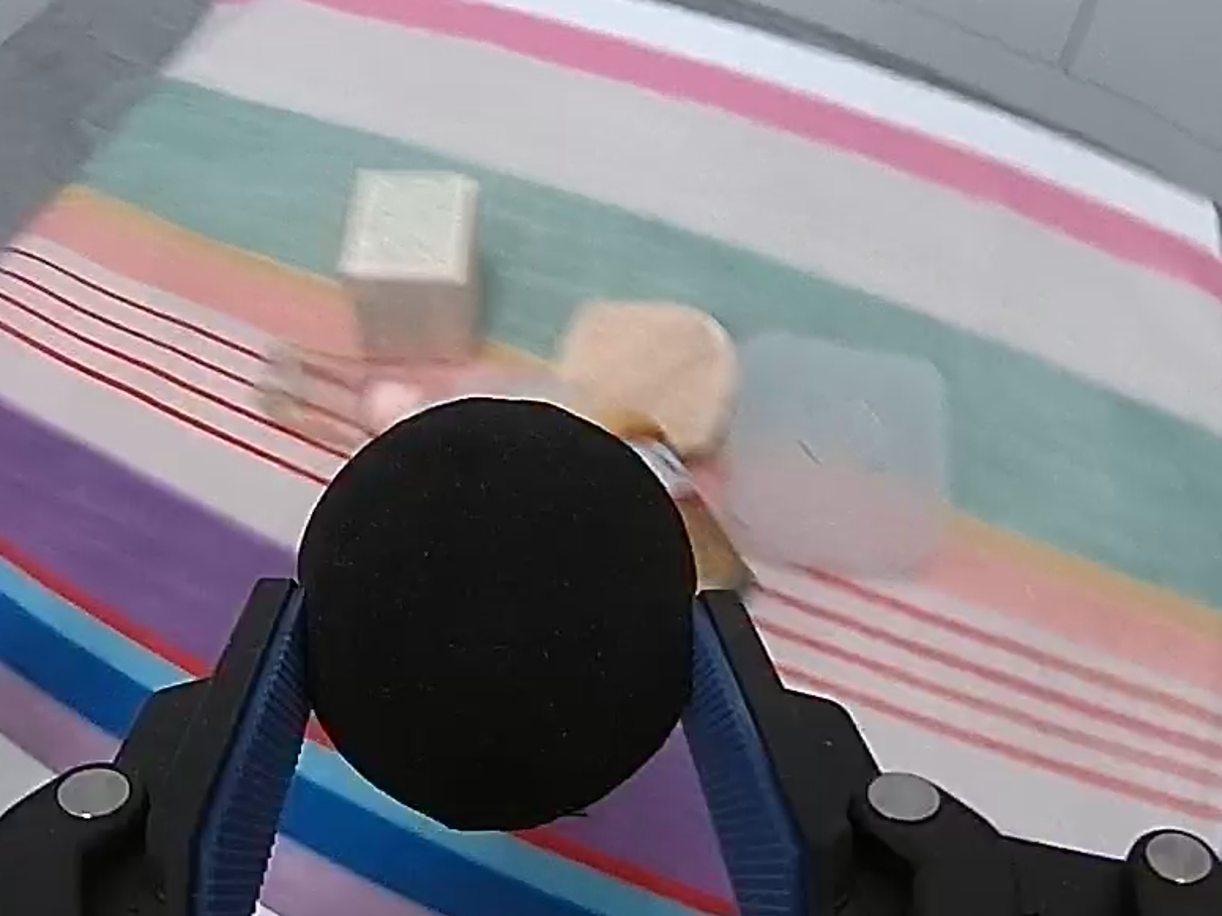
Input: Length of the small tan box seen at [415, 223] (longest side) in meters? Just the number.
Output: 0.070
Input: How much is the width of the small tan box seen at [415, 223] in meters? Just the number.
Output: 0.048
Input: Can you estimate how far the black foam ball seen at [494, 565] is from the small tan box seen at [415, 223] in meters? Just the number.
Output: 0.243
